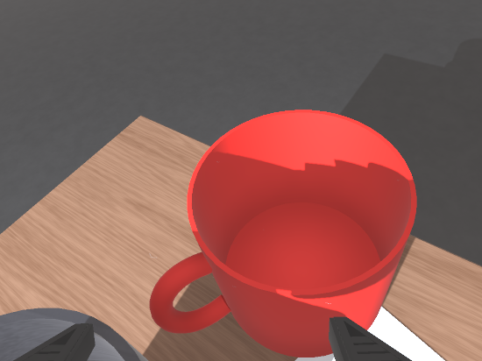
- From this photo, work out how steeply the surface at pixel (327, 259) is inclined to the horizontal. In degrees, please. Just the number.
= 0
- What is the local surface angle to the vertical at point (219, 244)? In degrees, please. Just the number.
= 1
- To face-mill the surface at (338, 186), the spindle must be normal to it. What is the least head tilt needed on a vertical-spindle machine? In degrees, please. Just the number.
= 89
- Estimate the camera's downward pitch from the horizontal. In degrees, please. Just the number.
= 51
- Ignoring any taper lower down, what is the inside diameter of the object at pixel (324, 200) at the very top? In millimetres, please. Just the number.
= 93
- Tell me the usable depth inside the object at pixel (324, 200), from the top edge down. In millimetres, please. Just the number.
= 79
